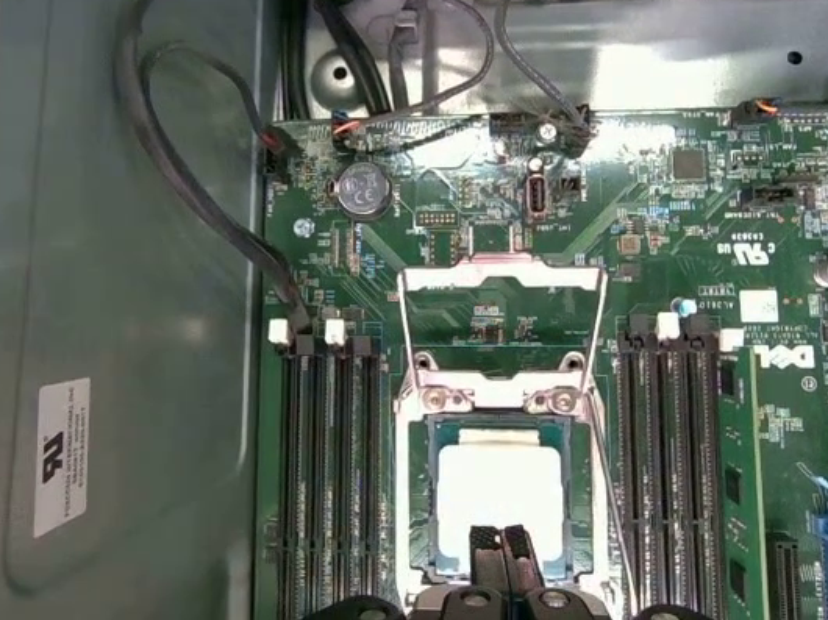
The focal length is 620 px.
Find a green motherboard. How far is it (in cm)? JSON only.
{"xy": [766, 231], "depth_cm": 22.3}
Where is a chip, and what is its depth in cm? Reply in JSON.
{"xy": [686, 161], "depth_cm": 22.9}
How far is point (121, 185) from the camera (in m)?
0.151
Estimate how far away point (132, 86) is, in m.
0.147
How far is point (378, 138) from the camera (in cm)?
24.2
